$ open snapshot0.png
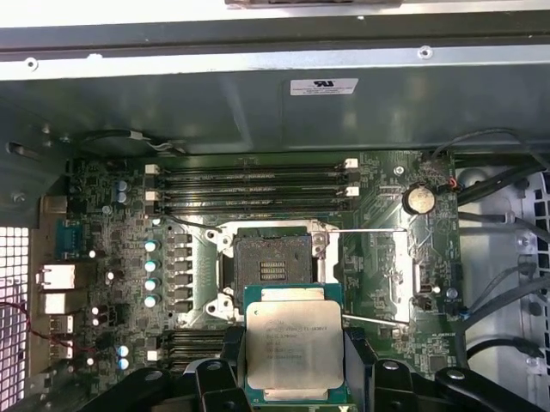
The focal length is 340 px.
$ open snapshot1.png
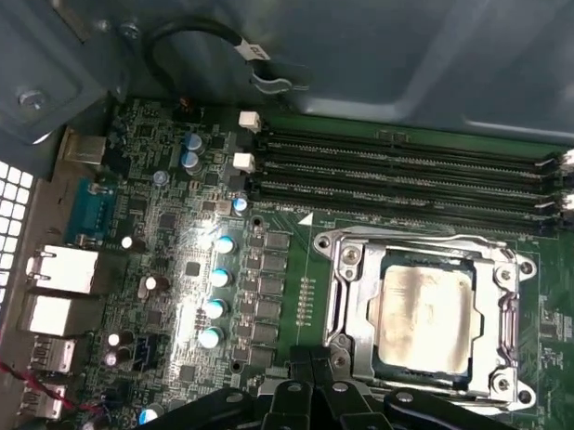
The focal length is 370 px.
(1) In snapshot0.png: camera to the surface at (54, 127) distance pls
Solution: 19.3 cm
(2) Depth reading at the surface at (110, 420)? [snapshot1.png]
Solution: 15.8 cm
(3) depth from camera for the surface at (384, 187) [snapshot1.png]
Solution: 17.6 cm
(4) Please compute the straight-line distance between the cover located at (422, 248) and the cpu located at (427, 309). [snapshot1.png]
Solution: 2.7 cm
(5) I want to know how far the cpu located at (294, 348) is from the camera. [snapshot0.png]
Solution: 15.1 cm
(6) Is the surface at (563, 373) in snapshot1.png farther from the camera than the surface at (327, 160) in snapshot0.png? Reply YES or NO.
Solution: NO
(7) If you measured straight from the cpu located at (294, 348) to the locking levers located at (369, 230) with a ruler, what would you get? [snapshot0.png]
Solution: 13.5 cm
